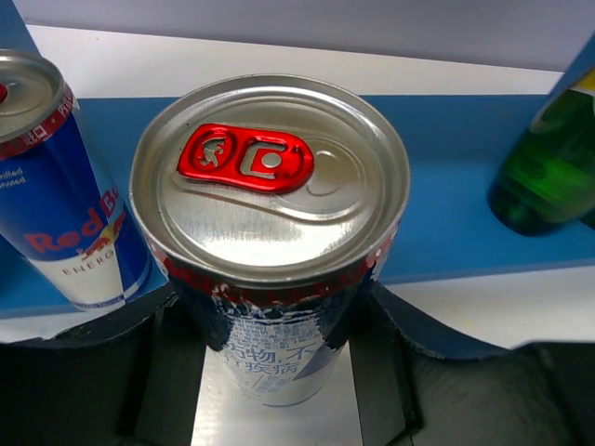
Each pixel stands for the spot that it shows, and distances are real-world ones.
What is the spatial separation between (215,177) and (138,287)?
0.170 m

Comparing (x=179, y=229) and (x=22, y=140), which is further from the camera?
(x=22, y=140)

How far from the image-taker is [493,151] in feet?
1.114

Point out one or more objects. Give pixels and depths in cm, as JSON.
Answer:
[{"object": "slim blue-silver can", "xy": [271, 233], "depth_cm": 6.3}]

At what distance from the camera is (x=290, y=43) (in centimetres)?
42.3

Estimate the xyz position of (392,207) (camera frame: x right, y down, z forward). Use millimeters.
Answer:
(18, -3, 66)

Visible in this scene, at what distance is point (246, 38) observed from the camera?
0.420 meters

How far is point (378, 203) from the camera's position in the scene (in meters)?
0.067

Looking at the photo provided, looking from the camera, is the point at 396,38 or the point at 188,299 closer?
the point at 188,299

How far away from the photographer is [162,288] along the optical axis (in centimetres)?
10.8

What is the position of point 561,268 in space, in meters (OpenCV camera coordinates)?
(0.206, 0.033, 0.280)

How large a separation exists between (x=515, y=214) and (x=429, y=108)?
0.154 metres

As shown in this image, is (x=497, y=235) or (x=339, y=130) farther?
(x=497, y=235)

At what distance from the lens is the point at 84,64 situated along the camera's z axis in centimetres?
37.5

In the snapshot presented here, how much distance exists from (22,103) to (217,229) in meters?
0.102

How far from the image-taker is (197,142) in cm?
7.3

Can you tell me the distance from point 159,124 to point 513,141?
369mm

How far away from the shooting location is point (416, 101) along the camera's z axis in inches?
14.80
